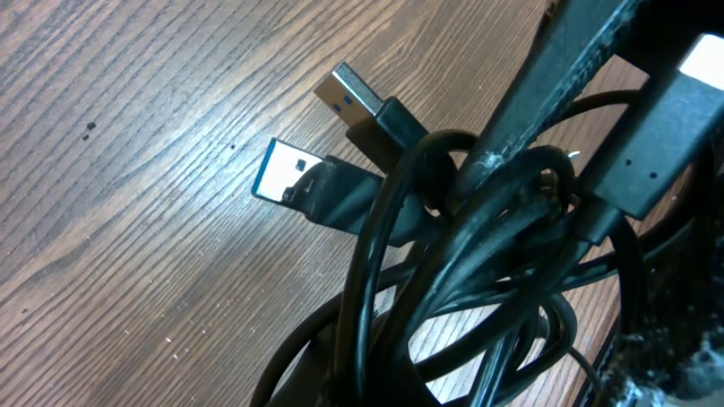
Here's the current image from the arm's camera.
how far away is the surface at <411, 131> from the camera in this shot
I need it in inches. ~3.2 in
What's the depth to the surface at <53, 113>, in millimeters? ~208 mm
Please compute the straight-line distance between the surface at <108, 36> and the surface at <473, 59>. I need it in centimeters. ~25.6 cm
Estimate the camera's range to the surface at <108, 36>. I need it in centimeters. ~22.0 cm
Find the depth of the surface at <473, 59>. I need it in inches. ~11.7 in
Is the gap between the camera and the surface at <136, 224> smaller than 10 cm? No
